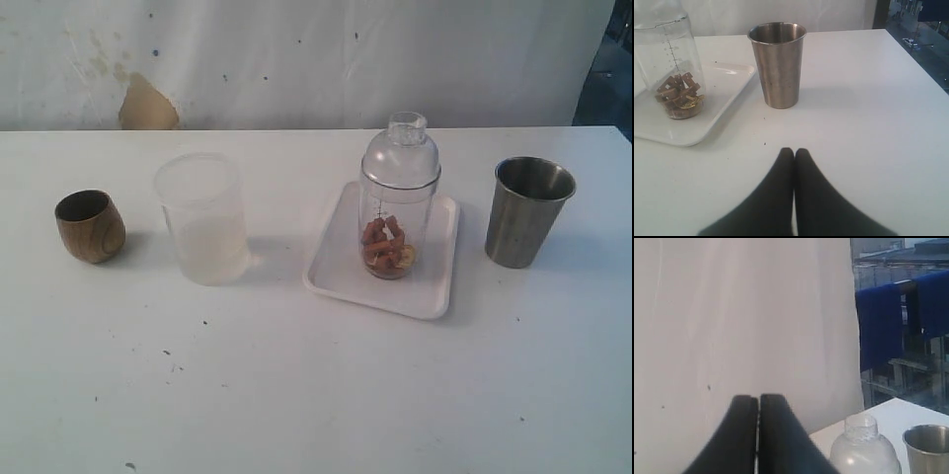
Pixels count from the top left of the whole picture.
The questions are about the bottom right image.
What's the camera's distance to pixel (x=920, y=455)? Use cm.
65.9 centimeters

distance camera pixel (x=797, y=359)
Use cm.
97.2 centimeters

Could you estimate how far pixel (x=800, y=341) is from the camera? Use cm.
96.8 centimeters

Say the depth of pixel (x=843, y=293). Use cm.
102.2 centimeters

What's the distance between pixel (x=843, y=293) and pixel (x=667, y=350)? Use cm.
44.2 centimeters

